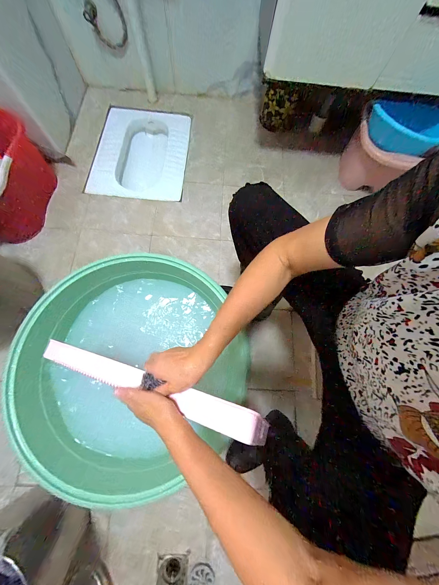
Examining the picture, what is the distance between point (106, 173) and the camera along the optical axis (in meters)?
1.021

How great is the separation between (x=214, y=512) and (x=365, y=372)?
0.870ft

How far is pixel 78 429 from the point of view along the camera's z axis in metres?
0.605

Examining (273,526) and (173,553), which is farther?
(173,553)

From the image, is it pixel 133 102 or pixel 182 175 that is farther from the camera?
pixel 133 102

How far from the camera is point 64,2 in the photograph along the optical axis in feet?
2.726

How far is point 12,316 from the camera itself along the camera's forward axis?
0.766m

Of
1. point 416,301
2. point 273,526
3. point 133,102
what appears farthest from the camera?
point 133,102

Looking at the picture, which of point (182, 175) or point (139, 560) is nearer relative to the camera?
point (139, 560)

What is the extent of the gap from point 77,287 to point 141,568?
87.6 centimetres

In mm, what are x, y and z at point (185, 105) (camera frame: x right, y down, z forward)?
(-195, -1070, 1167)

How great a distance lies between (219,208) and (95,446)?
99.1 cm

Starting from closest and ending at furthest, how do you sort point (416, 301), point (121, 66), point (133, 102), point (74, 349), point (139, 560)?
point (416, 301), point (74, 349), point (139, 560), point (121, 66), point (133, 102)

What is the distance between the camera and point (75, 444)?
1.879 feet

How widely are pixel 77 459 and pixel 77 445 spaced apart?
0.116 ft

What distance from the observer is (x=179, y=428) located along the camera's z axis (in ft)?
1.042

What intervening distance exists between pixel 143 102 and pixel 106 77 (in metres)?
0.196

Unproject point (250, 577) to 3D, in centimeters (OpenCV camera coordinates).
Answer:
(3.2, 29.5, 21.1)

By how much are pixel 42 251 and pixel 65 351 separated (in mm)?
598

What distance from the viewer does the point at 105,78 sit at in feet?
3.593

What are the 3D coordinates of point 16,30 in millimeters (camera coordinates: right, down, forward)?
(-872, -1130, 878)

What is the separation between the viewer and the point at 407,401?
218 millimetres

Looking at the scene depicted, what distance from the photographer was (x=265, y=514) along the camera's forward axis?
0.258 m
